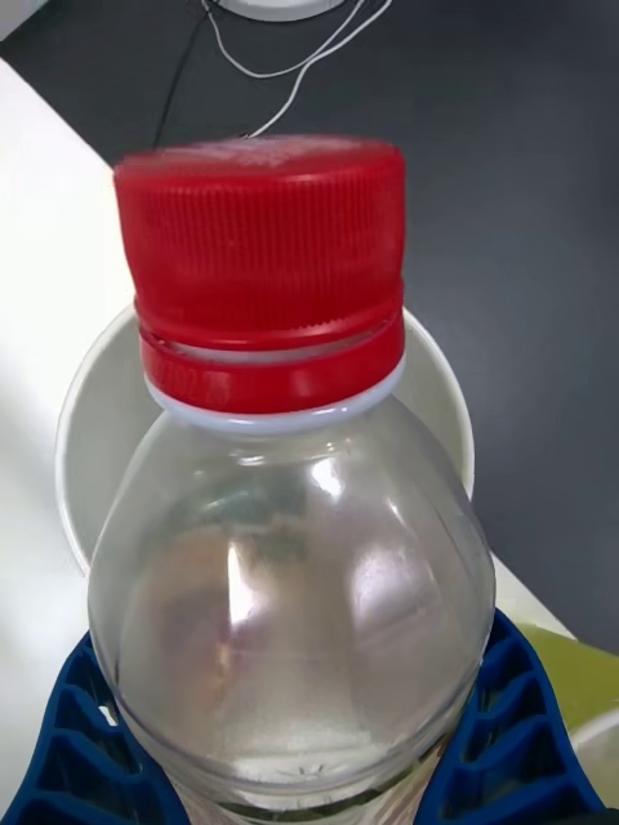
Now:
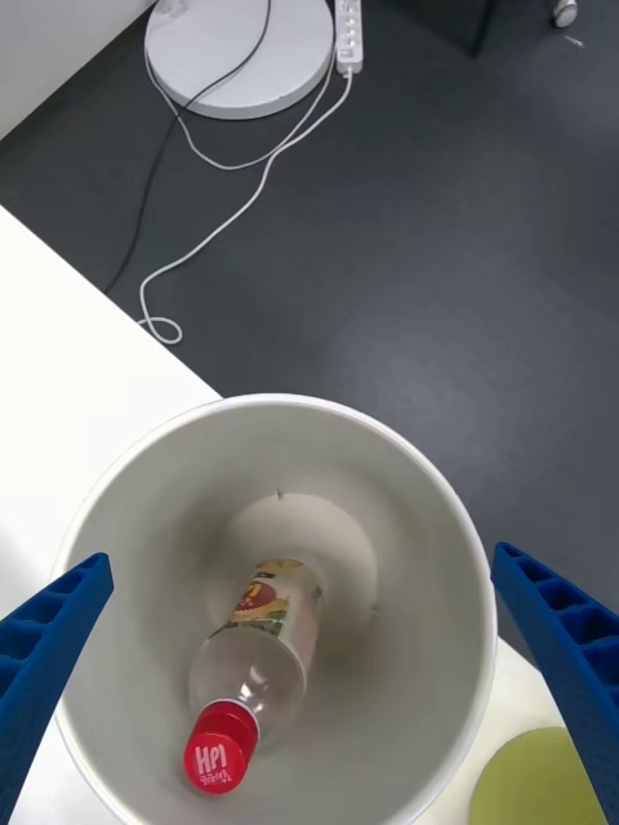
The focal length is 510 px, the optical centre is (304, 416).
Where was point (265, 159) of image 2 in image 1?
[298, 68]
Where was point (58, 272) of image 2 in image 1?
[80, 156]
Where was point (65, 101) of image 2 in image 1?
out of view
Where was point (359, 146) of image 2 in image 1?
[398, 60]
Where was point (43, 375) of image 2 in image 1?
[62, 259]
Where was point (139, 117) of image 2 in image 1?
[168, 12]
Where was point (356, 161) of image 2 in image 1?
[394, 78]
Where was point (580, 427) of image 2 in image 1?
[594, 374]
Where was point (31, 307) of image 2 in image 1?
[52, 190]
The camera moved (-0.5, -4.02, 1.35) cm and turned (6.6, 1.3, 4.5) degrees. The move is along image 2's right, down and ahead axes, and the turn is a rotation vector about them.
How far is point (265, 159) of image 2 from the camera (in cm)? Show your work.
Match in image 1: (298, 68)
Lens distortion: too large to triangulate
Depth by eye: about 146.6 cm
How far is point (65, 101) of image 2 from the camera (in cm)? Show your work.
Match in image 1: out of view, so can't triangulate
Depth by eye: about 156.8 cm
